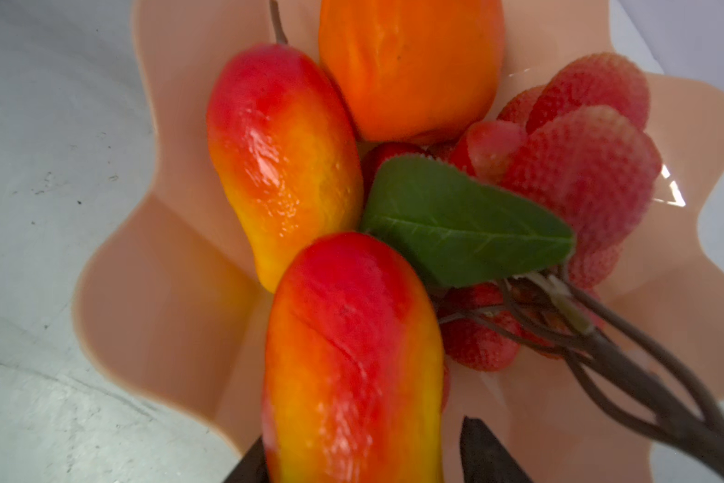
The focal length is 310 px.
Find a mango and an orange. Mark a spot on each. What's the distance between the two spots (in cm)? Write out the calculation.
Mango: at (351, 405), depth ≈ 6.5 cm
Orange: at (409, 48), depth ≈ 9.7 cm
Gap in the image plane ≈ 9.2 cm
Depth gap = 9.7 − 6.5 = 3.2 cm
Total distance = √(gap in the image plane² + depth gap²) = √(9.2² + 3.2²) = 9.7 cm
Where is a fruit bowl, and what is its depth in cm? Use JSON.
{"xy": [170, 300], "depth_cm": 9.5}
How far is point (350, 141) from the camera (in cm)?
10.8
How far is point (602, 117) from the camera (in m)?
0.079
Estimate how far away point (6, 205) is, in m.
0.138
